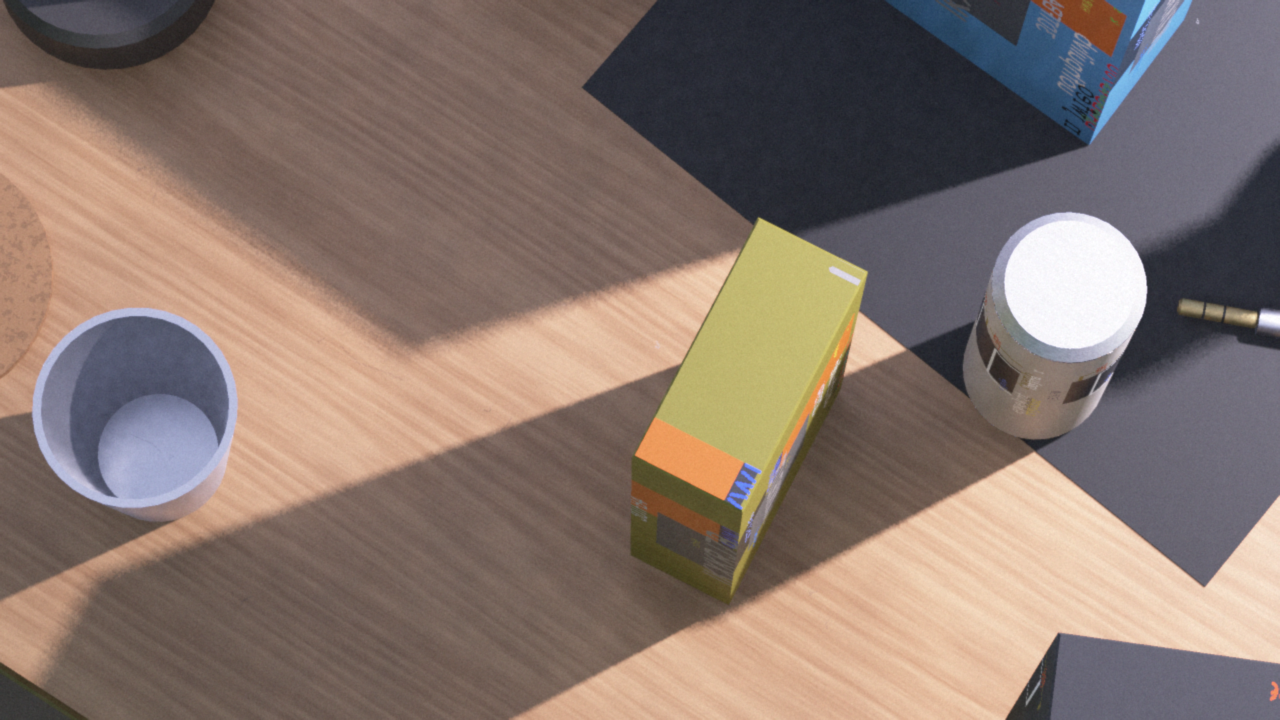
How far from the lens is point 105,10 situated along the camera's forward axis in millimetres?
1582

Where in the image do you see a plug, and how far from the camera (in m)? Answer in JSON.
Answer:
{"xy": [1234, 316], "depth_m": 1.584}

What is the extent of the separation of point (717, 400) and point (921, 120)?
0.24m

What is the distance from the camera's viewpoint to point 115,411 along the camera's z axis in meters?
1.58

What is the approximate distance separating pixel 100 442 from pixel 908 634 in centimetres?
30.6

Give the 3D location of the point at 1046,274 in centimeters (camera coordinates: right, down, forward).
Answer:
(13.9, -2.9, 145.8)

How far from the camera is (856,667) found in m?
1.56

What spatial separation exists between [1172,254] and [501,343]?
0.25m

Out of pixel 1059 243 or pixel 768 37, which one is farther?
pixel 768 37

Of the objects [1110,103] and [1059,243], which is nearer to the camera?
[1059,243]

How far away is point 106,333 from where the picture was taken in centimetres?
151.7

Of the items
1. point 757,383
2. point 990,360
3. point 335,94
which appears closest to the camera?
point 757,383

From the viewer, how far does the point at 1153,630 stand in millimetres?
1567

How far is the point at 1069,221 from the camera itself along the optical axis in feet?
4.80

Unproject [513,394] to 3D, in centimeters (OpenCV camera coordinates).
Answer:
(-4.7, 1.3, 158.6)

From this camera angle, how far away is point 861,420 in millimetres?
1584

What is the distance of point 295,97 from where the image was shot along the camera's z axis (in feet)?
5.29

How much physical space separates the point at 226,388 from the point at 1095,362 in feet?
1.00

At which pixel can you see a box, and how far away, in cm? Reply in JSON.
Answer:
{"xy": [743, 410], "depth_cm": 140.2}
